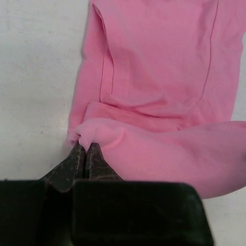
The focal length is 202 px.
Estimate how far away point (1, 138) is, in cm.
25.3
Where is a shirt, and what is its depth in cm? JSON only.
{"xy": [161, 77], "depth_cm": 27.6}
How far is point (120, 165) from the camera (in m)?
0.155
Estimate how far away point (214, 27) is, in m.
0.305
